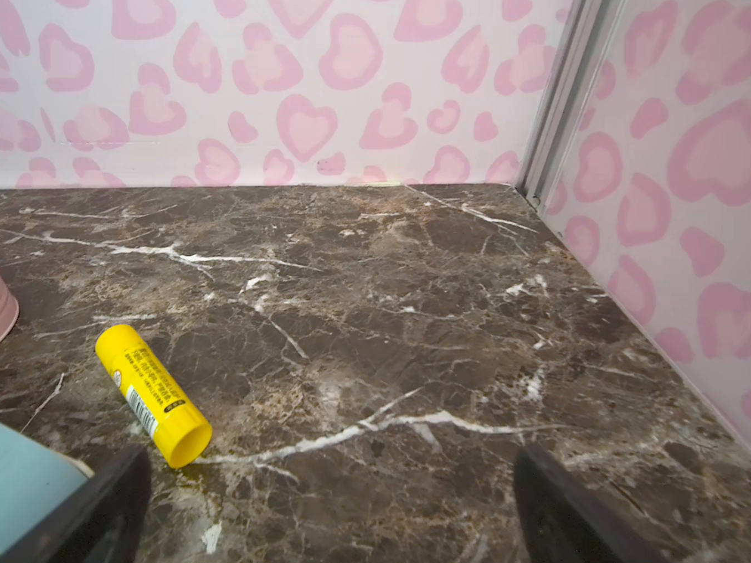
hmm, the glue stick... left of my hand or right?

Left.

Given the gripper's current pointing direction, how far ahead of the fingertips is the glue stick? Use cm.

About 9 centimeters.

